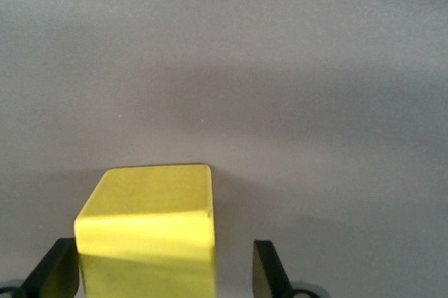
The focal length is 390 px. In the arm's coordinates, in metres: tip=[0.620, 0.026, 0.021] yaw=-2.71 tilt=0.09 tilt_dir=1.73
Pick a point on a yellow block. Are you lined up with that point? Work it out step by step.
Yellow block: at (151, 261)
Spot straight below the gripper: (168, 257)
Offset right in the image ≈ -0.004 m
Offset up in the image ≈ 0.014 m
Image right, in the arm's axes = (cos(yaw), sin(yaw)) = (cos(-2.71), sin(-2.71)) = (-0.908, -0.418)
Image up, in the arm's axes = (-sin(yaw), cos(yaw)) = (0.418, -0.908)
Move = offset right × image right + offset up × image up = -0.004 × (-0.908, -0.418) + 0.014 × (0.418, -0.908) = (0.009, -0.011) m
Goal = tip + move = (0.620, 0.026) + (0.009, -0.011) = (0.629, 0.015) m
Length of the move = √(0.009² + (-0.011)²) = 0.014 m
Lined up (within 0.02 m)? 0.014 < 0.02, so yes
